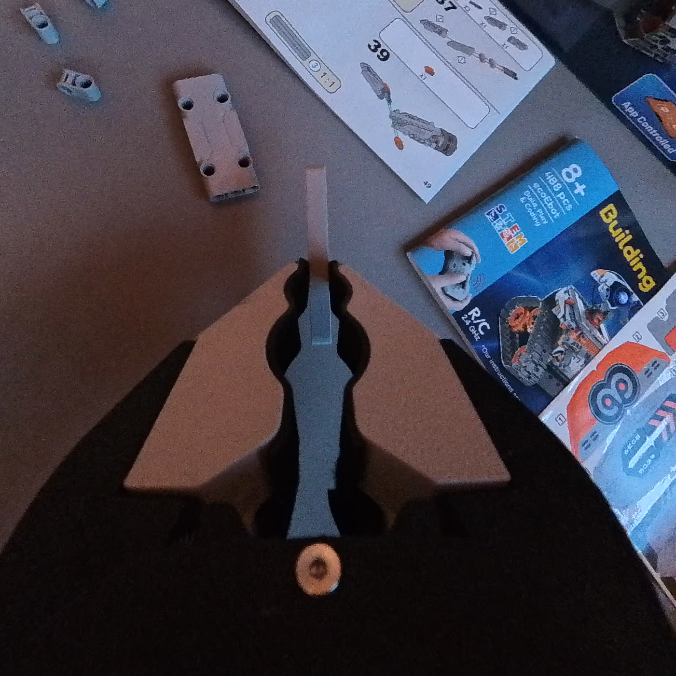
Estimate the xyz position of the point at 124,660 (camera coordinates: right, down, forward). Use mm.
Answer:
(-24, 35, 46)

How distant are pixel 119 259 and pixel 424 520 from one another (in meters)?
0.158

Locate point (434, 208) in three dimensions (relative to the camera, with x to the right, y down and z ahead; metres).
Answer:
(0.049, -0.068, 0.194)

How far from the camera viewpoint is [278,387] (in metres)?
0.083

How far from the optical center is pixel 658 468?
21.2cm

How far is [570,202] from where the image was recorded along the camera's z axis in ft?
0.669

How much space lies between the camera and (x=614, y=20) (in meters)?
0.181

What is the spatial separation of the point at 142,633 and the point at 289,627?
0.017 m

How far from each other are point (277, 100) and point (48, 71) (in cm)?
10.1

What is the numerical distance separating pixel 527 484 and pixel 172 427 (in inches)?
2.49

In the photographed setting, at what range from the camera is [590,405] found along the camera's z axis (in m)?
0.205

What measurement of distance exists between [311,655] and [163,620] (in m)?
0.018

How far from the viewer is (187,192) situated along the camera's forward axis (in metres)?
0.167

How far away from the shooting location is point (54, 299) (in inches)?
6.09

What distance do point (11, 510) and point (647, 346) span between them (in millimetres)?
301

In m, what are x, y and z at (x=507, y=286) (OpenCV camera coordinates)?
(0.084, -0.028, 0.196)

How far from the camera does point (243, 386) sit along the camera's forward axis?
84mm

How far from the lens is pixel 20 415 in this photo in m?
0.151
